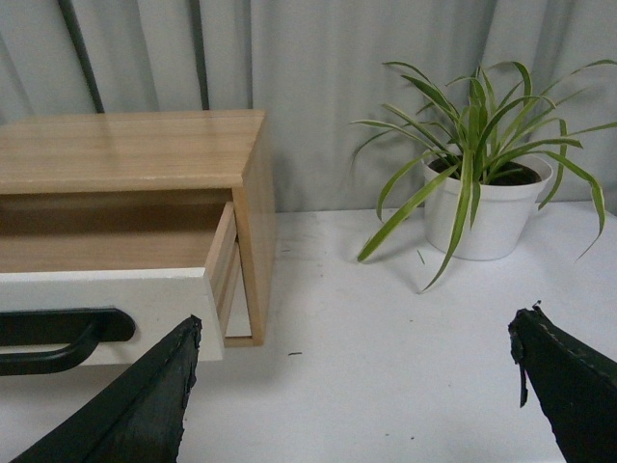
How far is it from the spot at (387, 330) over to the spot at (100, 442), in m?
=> 0.426m
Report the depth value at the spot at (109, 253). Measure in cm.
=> 37.9cm
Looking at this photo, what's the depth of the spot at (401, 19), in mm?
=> 543mm
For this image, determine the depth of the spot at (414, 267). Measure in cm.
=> 56.7cm
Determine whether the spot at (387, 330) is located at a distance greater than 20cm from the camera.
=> Yes
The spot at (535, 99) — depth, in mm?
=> 525mm
